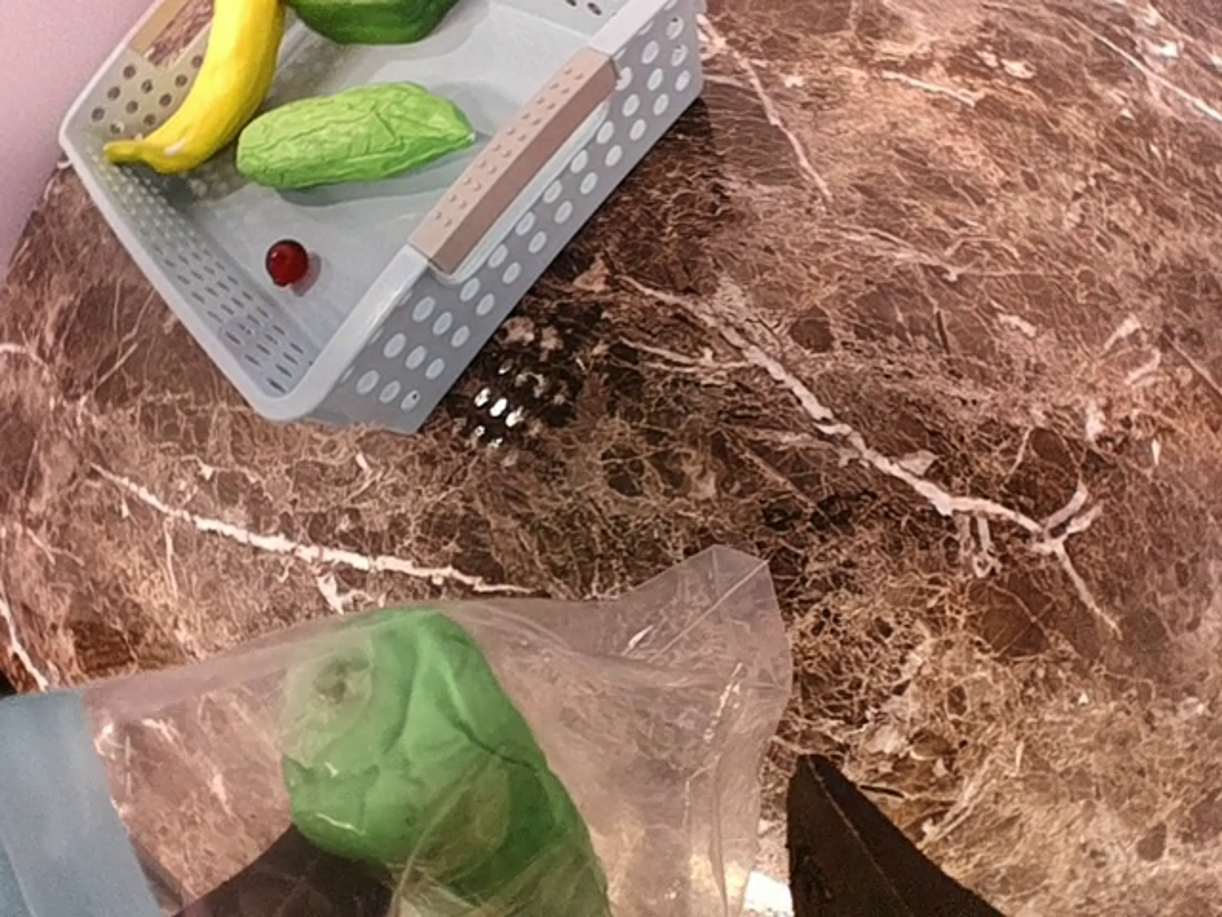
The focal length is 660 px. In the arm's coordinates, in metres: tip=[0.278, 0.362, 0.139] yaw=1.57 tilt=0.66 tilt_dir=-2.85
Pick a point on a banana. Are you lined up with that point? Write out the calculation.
Banana: at (209, 77)
Where the gripper would land if it went straight down: (676, 678)
Gap right in the picture ~ -0.210 m
Gap up in the picture ~ 0.265 m
Picture right, in the arm's axes = (cos(yaw), sin(yaw)) = (cos(1.57), sin(1.57)) = (0.001, 1.000)
Picture up, in the arm's axes = (-sin(yaw), cos(yaw)) = (-1.000, 0.001)
Move = gap right * picture right + gap up * picture up = -0.210 * (0.001, 1.000) + 0.265 * (-1.000, 0.001) = (-0.265, -0.210) m
Target = tip + move = (0.278, 0.362) + (-0.265, -0.210) = (0.013, 0.152) m
Distance to move = sqrt((-0.265)**2 + (-0.210)**2) = 0.338 m
Lined up (within 0.02 m)? 0.338 >= 0.02, so no
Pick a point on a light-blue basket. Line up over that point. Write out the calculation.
Light-blue basket: at (516, 163)
Where the gripper would land if it went straight down: (676, 678)
Gap right in the picture ~ -0.032 m
Gap up in the picture ~ 0.144 m
Picture right, in the arm's axes = (cos(yaw), sin(yaw)) = (cos(1.57), sin(1.57)) = (0.001, 1.000)
Picture up, in the arm's axes = (-sin(yaw), cos(yaw)) = (-1.000, 0.001)
Move = gap right * picture right + gap up * picture up = -0.032 * (0.001, 1.000) + 0.144 * (-1.000, 0.001) = (-0.144, -0.032) m
Target = tip + move = (0.278, 0.362) + (-0.144, -0.032) = (0.134, 0.330) m
Distance to move = sqrt((-0.144)**2 + (-0.032)**2) = 0.148 m
Lined up already (within 0.02 m)? 0.148 >= 0.02, so no
